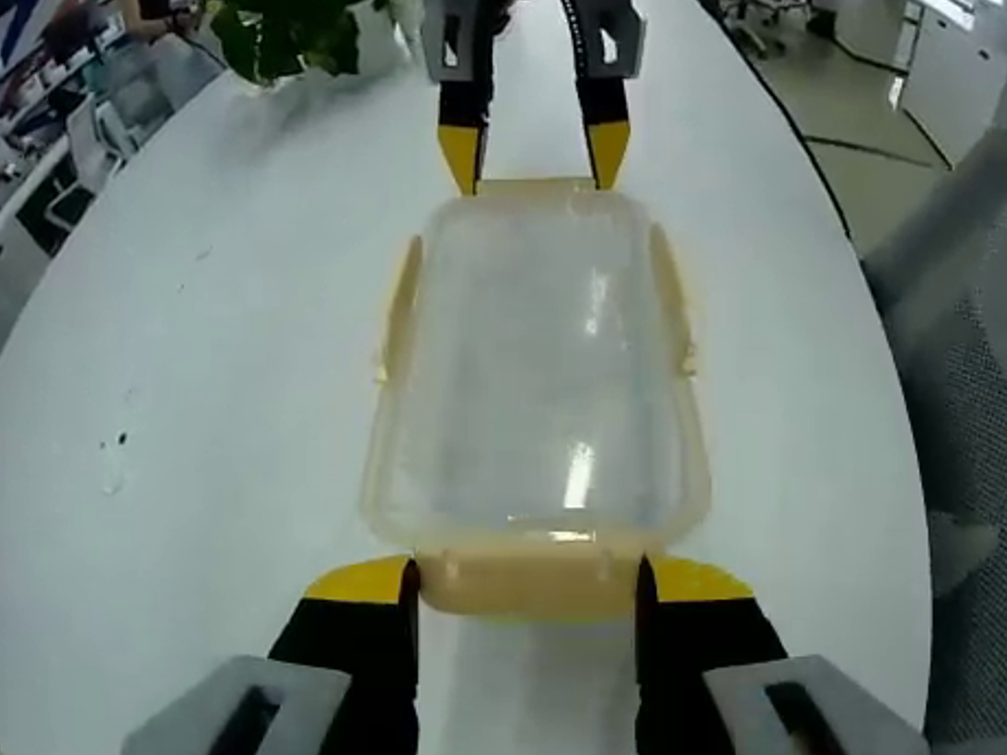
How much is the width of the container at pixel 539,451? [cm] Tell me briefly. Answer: The container at pixel 539,451 is approximately 13.1 cm in width.
